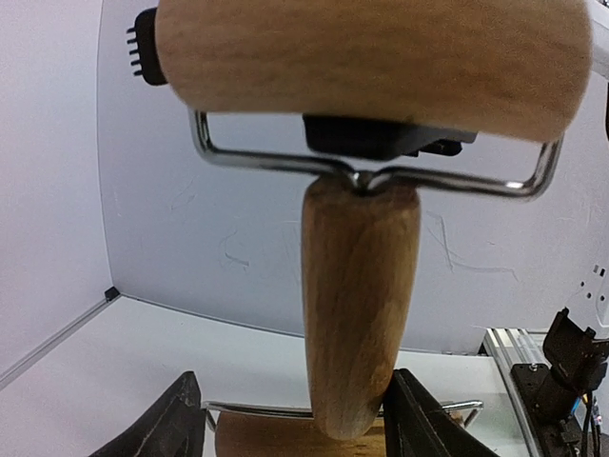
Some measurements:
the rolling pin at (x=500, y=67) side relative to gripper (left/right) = right
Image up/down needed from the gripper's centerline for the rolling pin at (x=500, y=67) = up
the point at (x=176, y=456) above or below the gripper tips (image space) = below
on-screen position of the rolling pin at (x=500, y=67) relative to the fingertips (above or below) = above
